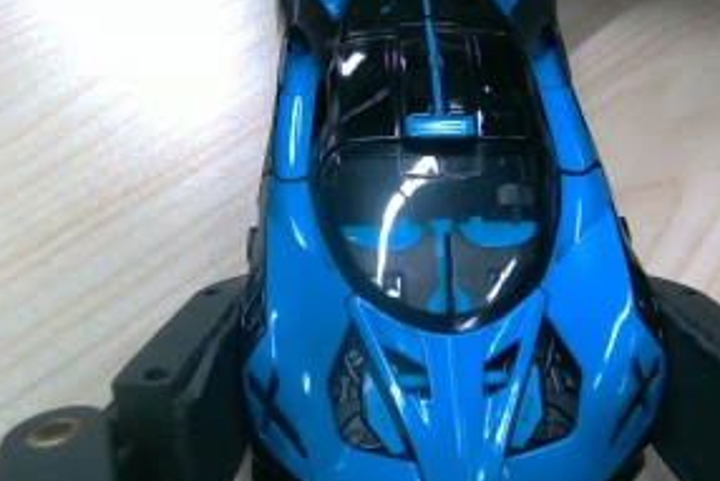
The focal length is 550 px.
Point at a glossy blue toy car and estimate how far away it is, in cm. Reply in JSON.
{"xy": [454, 373], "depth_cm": 7.5}
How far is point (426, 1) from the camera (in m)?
0.10
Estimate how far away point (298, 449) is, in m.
0.07
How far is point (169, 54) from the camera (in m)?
0.15
